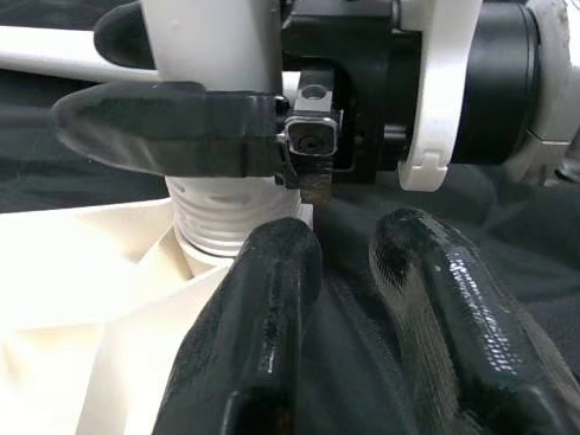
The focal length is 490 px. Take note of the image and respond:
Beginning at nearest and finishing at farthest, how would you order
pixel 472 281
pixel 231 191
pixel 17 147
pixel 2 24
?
pixel 472 281, pixel 231 191, pixel 17 147, pixel 2 24

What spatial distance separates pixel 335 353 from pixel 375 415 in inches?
1.11

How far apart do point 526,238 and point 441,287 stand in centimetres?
18.8

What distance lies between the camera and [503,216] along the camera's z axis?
24.3cm

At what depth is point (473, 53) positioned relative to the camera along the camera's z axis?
0.119 metres

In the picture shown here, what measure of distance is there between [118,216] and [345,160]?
126 mm

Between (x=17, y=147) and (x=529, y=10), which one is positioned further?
(x=17, y=147)

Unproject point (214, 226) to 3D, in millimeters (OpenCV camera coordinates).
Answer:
(-27, 3, 176)

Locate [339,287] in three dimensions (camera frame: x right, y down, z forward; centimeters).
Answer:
(2.2, 3.1, 21.9)

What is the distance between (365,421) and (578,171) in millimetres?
114

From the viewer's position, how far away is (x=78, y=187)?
0.874 ft

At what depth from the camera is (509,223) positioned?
0.240 m

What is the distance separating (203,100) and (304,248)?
0.055 meters

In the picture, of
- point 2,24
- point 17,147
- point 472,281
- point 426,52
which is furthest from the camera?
point 2,24

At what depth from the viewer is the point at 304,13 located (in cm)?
11.9

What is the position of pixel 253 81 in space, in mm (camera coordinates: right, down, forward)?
(-10, -37, 130)

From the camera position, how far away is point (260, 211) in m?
0.172

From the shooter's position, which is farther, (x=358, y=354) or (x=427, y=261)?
(x=358, y=354)

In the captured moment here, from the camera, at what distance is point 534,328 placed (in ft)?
0.211

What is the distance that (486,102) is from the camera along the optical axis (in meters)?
0.122

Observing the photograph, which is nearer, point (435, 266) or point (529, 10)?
point (435, 266)

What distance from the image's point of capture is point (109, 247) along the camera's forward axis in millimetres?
230

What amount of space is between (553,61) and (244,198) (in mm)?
98
